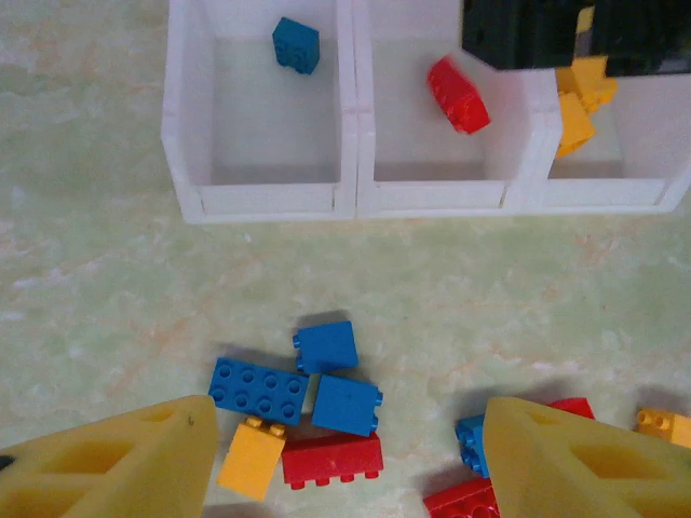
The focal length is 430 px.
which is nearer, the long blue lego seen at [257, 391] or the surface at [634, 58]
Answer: surface at [634, 58]
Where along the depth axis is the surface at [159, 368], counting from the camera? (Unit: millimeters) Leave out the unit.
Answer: 304
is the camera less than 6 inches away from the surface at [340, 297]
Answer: no
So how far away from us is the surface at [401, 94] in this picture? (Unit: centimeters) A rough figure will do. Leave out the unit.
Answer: 36
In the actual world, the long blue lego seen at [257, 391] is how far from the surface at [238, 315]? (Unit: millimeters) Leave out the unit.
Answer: 59
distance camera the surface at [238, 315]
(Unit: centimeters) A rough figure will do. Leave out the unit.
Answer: 31
